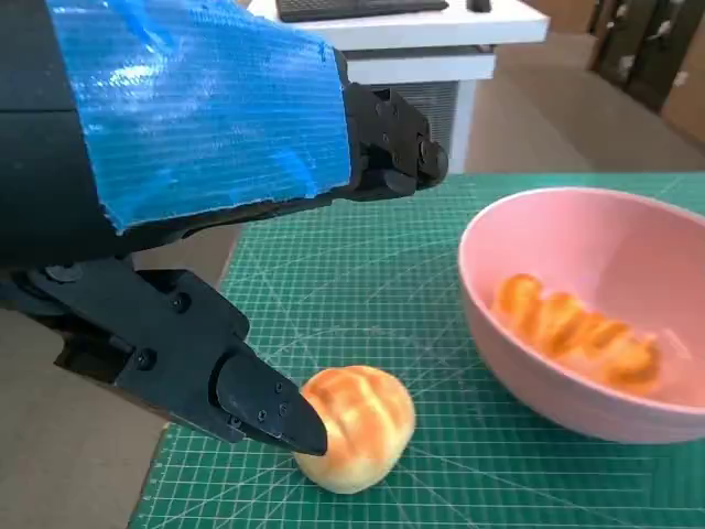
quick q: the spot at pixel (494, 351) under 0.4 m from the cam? yes
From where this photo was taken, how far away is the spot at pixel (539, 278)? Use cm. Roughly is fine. 34 cm
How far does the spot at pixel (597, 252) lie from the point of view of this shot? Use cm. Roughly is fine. 33 cm
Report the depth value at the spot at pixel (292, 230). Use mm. 458 mm
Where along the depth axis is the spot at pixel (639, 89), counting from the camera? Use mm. 2254 mm
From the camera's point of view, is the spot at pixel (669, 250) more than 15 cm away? yes
